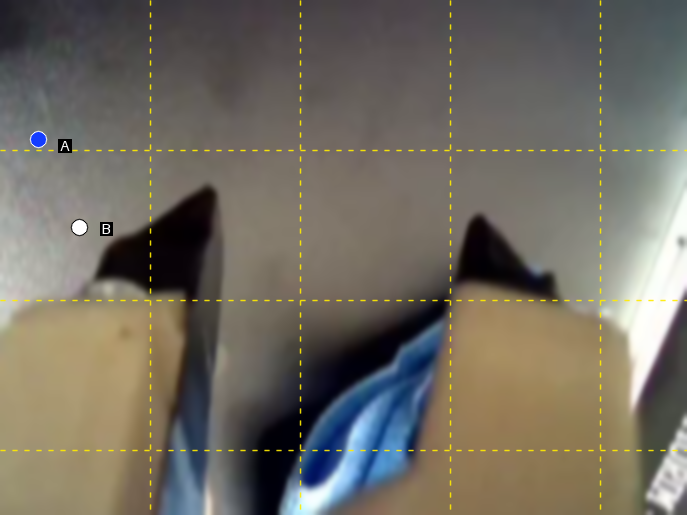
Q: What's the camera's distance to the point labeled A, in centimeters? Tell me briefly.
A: 9.8cm, roughly.
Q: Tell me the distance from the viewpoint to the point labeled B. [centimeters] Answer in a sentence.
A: That's 10.6cm.
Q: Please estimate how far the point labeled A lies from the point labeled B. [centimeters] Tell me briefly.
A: approx 1.6cm
